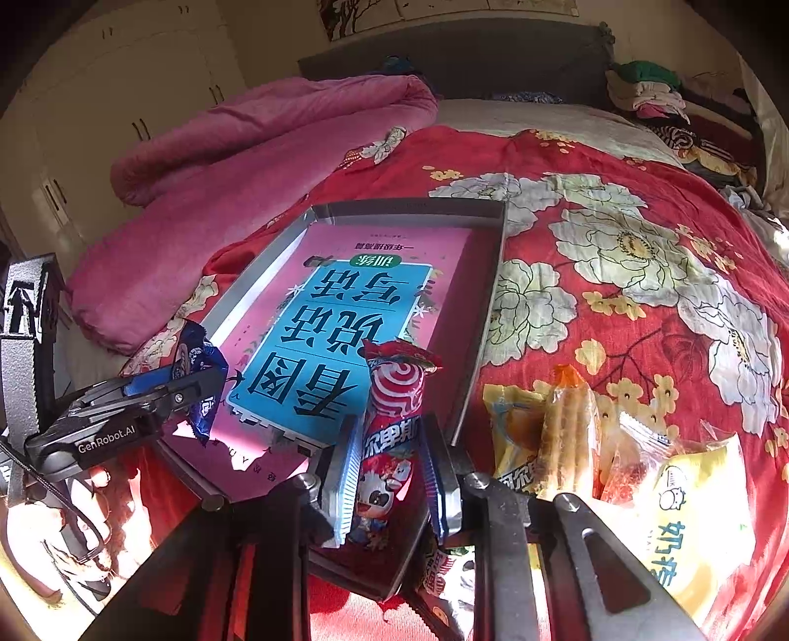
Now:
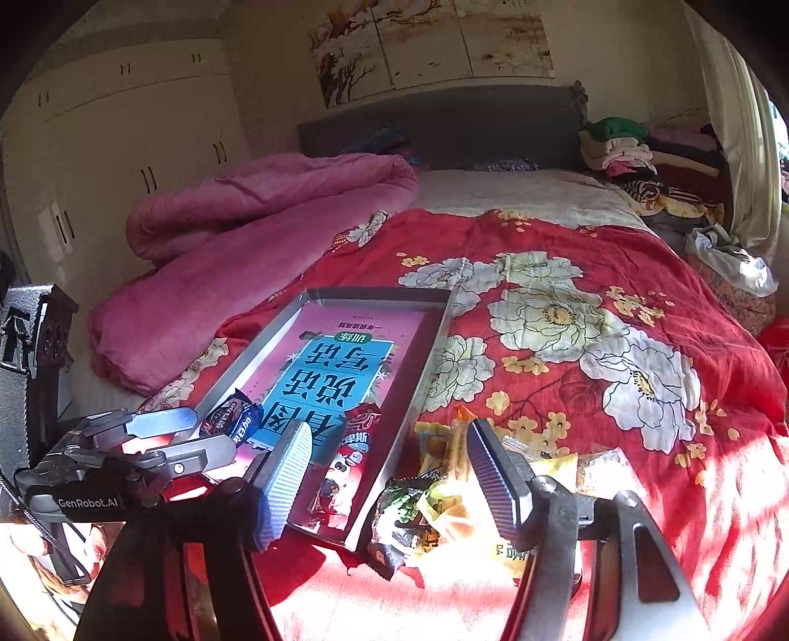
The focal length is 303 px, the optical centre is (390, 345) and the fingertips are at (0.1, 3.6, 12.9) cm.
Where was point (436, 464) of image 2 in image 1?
[523, 458]
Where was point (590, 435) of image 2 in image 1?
[698, 409]
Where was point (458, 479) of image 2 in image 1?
[562, 487]
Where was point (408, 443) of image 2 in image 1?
[471, 415]
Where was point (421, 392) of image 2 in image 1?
[485, 335]
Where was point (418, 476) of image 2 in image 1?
[496, 478]
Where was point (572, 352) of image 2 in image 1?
[664, 295]
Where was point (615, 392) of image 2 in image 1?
[718, 354]
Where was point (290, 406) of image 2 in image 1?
[290, 357]
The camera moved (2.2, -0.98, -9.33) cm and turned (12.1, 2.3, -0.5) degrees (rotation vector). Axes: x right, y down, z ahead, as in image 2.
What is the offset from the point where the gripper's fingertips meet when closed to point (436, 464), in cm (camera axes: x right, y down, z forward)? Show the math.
Same point in image 1: (523, 458)
Lens distortion: too large to triangulate
Depth by eye: about 20.1 cm
Right of the camera: about 3.2 cm
Down from the camera: about 8.4 cm
Offset = (right, down, depth) - fingertips = (3.2, 8.4, 20.1) - (0.1, 3.6, 12.9) = (3.1, 4.8, 7.2) cm
Between the fingers? no
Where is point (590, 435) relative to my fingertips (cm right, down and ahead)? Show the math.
Same point in image 1: (698, 409)
Lens distortion: too large to triangulate
Depth by eye: about 19.8 cm
Right of the camera: about 16.1 cm
Down from the camera: about 7.3 cm
Offset = (right, down, depth) - fingertips = (16.1, 7.3, 19.8) - (0.1, 3.6, 12.9) = (16.0, 3.7, 6.9) cm
Between the fingers? no
